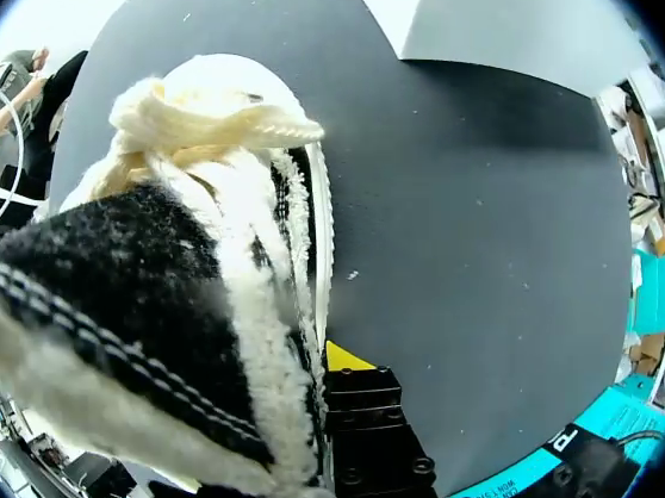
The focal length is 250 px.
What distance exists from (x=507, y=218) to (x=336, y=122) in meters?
0.123

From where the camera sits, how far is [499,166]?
0.440ft

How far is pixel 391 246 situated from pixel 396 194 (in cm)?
2.9

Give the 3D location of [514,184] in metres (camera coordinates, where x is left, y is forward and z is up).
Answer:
(-0.124, 0.134, 0.045)

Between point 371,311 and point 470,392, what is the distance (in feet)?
0.321

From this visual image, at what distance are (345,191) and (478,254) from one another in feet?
0.290

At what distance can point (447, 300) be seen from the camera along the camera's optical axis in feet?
0.439

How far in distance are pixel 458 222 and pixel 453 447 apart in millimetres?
170

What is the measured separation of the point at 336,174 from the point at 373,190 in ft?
0.072

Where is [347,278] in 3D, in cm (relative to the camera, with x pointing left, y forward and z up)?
(-0.8, 13.4, -1.6)

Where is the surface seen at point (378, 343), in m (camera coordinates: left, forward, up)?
(-0.026, 0.134, -0.053)

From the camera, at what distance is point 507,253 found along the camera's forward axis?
134mm

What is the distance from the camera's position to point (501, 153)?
13.4cm

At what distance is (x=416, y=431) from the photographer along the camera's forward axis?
13.3 cm

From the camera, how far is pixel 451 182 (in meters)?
0.134

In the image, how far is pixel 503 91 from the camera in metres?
0.134

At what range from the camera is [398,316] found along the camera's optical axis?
0.134 metres

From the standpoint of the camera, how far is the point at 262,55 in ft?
0.445
